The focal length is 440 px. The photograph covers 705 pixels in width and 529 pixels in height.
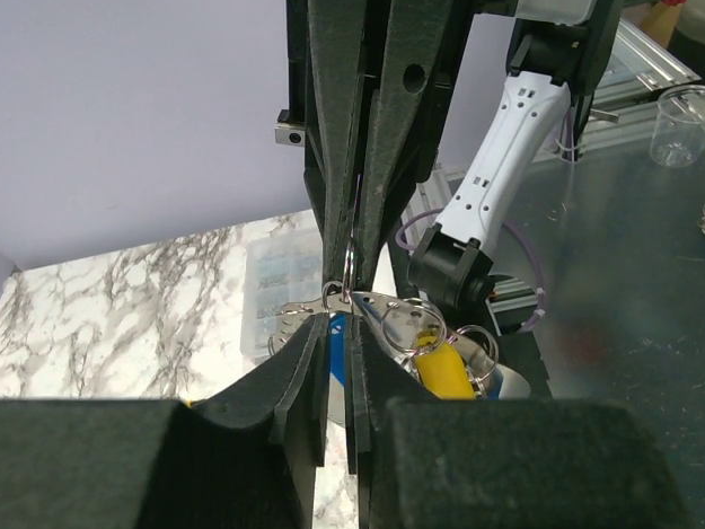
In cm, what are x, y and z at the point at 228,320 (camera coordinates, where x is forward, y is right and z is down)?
(65.7, -18.4, 8.4)

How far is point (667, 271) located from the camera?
22.17 inches

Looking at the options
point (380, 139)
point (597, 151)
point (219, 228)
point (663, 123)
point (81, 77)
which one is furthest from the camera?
point (219, 228)

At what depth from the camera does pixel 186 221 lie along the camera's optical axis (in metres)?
0.814

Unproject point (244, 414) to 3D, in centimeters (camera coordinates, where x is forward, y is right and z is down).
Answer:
(6.9, -1.7, 2.4)

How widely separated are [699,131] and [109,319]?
3.196 feet

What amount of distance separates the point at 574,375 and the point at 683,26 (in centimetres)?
201.8

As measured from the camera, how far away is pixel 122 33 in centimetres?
57.0

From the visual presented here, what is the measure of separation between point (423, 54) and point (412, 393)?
0.395 ft

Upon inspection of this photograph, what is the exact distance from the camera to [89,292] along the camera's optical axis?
758 millimetres

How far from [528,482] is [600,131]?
2.848 ft

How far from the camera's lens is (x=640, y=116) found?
75.8 cm

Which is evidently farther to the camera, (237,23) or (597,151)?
(597,151)

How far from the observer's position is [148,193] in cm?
76.2

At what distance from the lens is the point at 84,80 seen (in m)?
0.612

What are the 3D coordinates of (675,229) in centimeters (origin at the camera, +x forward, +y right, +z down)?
(60.0, 44.7, -4.8)

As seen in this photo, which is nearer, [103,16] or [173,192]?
[103,16]

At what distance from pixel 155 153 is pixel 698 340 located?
31.09 inches

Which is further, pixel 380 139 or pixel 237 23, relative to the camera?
pixel 237 23

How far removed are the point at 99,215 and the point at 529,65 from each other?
0.727 metres

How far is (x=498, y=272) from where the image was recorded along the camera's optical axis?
2.029ft

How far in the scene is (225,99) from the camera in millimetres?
650

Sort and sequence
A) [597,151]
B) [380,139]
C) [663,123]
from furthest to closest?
[597,151]
[663,123]
[380,139]
